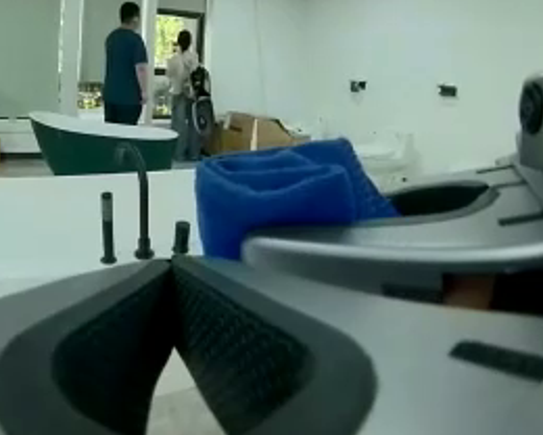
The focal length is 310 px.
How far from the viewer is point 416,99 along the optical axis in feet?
11.27

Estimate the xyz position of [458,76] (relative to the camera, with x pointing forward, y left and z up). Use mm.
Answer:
(3010, -1990, 1263)

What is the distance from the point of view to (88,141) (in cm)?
197.9

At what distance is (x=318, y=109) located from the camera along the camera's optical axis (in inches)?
179.13

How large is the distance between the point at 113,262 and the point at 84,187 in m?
0.58

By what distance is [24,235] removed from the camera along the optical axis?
2.506 ft

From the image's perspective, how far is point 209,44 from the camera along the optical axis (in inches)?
141.02

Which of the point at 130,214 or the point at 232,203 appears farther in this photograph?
the point at 130,214

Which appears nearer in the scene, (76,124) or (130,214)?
(130,214)

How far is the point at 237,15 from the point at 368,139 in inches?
91.03

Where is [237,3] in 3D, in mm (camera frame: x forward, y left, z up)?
(3561, 317, 2781)

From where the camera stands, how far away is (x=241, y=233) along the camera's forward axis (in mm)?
127

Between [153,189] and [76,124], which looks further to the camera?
[76,124]

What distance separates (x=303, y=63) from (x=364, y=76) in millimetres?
1164

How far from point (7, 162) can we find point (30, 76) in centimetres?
102.5

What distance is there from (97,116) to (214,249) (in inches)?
151.02

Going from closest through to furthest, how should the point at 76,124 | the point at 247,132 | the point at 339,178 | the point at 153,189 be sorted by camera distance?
the point at 339,178, the point at 153,189, the point at 76,124, the point at 247,132

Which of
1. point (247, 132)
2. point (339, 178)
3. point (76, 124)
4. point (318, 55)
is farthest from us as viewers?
point (318, 55)

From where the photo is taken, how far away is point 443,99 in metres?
3.21

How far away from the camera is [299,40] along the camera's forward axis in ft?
14.36

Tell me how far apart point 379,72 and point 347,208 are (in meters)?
4.15

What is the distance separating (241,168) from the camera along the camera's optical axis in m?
0.13

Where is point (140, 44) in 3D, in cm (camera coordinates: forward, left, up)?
(246.7, 117.3, 157.5)
